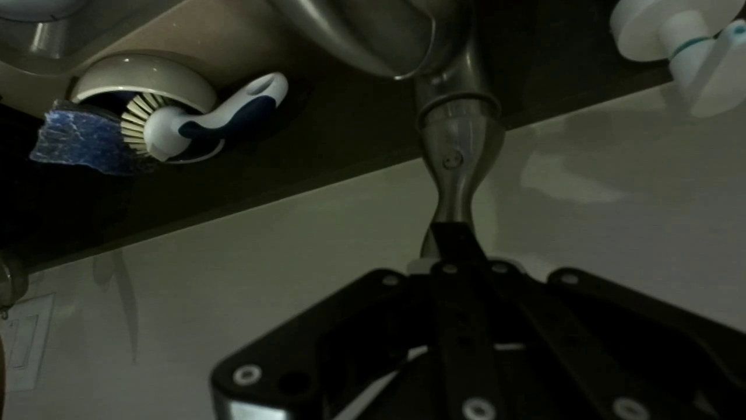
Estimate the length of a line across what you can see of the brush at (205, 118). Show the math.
True size ≈ 13.9 cm
Edge pixels: (121, 132), (275, 108)
Apparent size = sqrt((275 - 121)^2 + (132 - 108)^2) = 156 px
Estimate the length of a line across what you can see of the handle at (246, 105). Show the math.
True size ≈ 10.4 cm
Edge pixels: (183, 136), (287, 86)
Apparent size = sqrt((287 - 183)^2 + (136 - 86)^2) = 115 px
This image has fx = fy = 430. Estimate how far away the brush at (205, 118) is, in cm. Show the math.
Distance = focal length * true size / apparent size = 430 * 13.9 / 156 = 38.3 cm
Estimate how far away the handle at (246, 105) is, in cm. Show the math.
Distance = focal length * true size / apparent size = 430 * 10.4 / 115 = 38.9 cm
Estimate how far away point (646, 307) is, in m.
0.11
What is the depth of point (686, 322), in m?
0.10
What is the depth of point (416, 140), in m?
0.35
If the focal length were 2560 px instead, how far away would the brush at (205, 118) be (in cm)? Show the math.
Distance = focal length * true size / apparent size = 2560 * 13.9 / 156 = 228.1 cm
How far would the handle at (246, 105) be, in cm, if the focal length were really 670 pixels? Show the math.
Distance = focal length * true size / apparent size = 670 * 10.4 / 115 = 60.6 cm
